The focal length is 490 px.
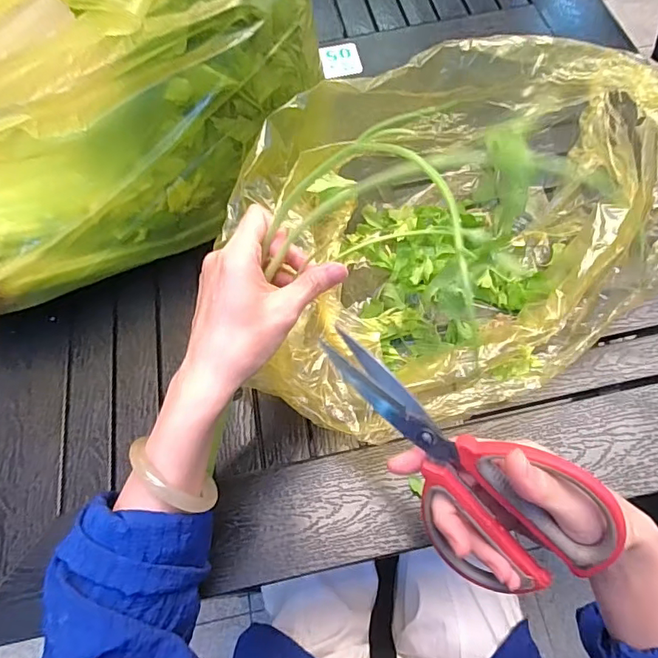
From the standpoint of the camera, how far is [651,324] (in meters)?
0.437

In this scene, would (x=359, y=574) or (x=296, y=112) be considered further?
(x=359, y=574)

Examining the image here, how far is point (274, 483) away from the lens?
0.412 m

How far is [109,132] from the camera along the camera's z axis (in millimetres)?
473

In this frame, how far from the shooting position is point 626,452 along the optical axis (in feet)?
1.268

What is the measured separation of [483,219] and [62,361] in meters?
0.437

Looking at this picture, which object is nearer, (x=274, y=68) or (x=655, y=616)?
(x=655, y=616)

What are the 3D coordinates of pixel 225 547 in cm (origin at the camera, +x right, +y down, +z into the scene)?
(-8.1, 17.6, 38.9)

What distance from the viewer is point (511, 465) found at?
223mm

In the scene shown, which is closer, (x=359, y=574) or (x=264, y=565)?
(x=264, y=565)

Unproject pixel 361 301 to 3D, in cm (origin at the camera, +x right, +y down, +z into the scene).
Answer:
(3.3, -2.6, 46.7)

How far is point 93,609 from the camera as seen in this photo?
0.304m

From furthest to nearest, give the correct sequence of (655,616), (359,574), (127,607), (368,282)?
1. (359,574)
2. (368,282)
3. (127,607)
4. (655,616)

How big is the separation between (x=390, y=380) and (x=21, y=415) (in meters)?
0.377

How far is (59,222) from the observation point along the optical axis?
43.2 cm

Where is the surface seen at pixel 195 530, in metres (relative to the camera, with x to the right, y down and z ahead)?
(-0.088, 0.135, 0.325)

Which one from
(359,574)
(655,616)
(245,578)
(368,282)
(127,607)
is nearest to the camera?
(655,616)

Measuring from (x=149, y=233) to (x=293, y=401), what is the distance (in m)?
0.224

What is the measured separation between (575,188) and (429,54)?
0.609 ft

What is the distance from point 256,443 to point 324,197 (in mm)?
223

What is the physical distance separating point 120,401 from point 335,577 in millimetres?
315

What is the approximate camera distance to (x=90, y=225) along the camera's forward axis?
436 millimetres

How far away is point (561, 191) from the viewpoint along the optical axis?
0.460 meters
